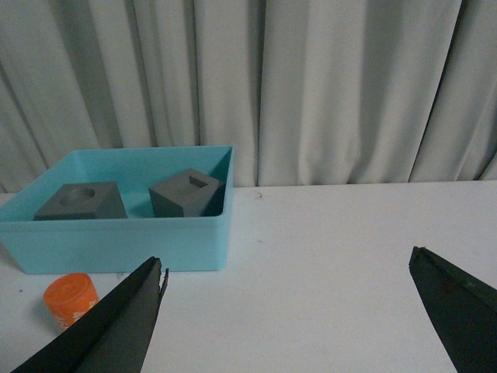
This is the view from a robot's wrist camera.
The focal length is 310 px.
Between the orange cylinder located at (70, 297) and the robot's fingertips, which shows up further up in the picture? The robot's fingertips
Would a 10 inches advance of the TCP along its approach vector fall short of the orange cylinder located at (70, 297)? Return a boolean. False
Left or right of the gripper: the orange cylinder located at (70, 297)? left
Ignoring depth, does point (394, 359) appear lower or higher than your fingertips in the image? Lower
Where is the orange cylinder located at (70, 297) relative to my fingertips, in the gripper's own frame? 7.5 inches to the left; 7.2 inches down; 5.5 inches forward
